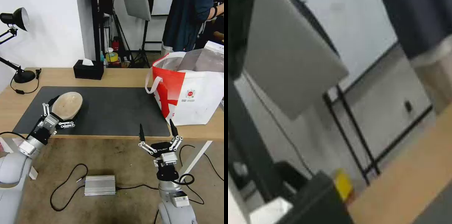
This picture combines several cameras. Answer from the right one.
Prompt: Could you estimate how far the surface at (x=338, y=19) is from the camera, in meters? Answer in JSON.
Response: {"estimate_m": 2.69}

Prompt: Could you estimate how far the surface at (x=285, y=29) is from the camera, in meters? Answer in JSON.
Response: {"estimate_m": 1.69}

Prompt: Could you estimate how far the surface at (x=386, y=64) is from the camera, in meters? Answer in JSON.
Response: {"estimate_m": 2.91}

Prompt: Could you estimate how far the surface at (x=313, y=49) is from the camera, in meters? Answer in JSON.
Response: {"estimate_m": 1.74}

